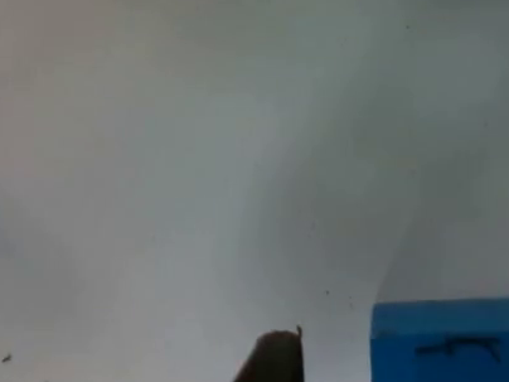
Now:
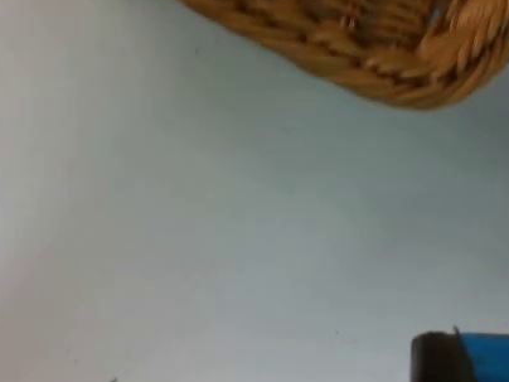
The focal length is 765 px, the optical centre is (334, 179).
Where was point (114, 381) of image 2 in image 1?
[10, 356]
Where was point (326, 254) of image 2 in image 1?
[312, 180]
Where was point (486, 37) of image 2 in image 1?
out of view
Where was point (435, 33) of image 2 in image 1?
out of view
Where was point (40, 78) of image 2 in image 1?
out of view
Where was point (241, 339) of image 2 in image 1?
[189, 301]
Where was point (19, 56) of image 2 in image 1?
out of view
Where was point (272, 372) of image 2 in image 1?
[234, 347]
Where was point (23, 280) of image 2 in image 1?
out of view
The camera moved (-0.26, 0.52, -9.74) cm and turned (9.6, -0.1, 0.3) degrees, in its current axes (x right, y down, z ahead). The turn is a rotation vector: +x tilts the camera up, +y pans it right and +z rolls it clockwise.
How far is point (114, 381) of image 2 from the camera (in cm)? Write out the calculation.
In image 1: (10, 356)
Lens distortion: small
Corrected for the turn = (10, 356) rotated by (-9.6, 0.1, -0.3) degrees = (-5, 500)
Disparity in x = -5 − 114 = -119 px
Pixels from centre = -5 − 334 = -339 px
Depth = (focal length × move right − pixels from centre × move ahead) / disparity = (765 × (-0.26) − (-339) × (-9.74)) / (-119) = (-198.9 − 3301.86) / (-119) = -3500.76 / (-119) = 29.4 cm
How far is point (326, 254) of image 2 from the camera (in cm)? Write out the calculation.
In image 1: (312, 180)
Lens distortion: small
Corrected for the turn = (312, 180) rotated by (-9.6, 0.1, -0.3) degrees = (313, 310)
Disparity in y = 310 − 254 = 56 px
Pixels from centre = 310 − 179 = 131 px
Depth = (focal length × move down − pixels from centre × move ahead) / disparity = (765 × 0.52 − 131 × (-9.74)) / 56 = (397.8 − (-1275.94)) / 56 = 1673.74 / 56 = 29.9 cm
